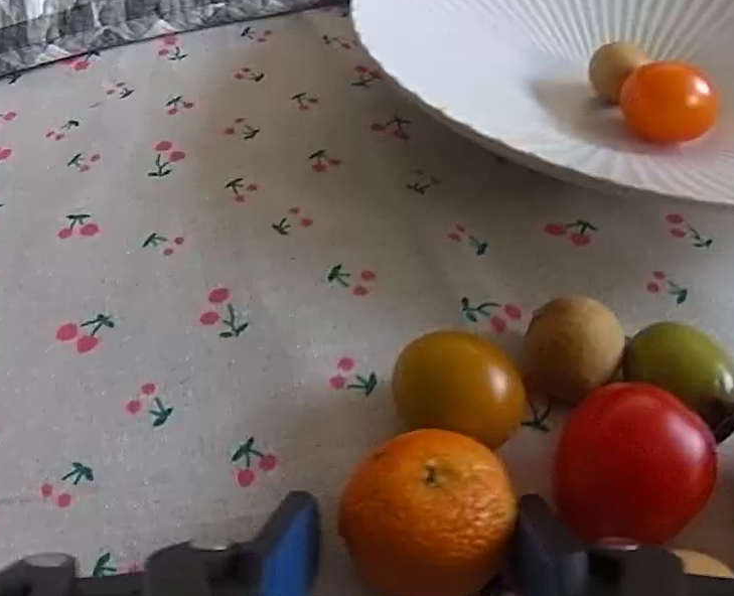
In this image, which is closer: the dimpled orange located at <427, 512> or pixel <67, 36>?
I'd say the dimpled orange located at <427, 512>.
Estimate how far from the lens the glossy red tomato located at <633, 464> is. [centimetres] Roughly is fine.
Its depth is about 15 centimetres.
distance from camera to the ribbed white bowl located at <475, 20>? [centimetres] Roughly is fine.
Estimated at 30 centimetres.
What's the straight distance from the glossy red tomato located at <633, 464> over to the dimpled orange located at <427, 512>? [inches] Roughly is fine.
Around 2 inches.
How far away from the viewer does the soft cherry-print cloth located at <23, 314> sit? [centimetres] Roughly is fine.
It's about 22 centimetres away.
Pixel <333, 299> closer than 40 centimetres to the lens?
Yes.
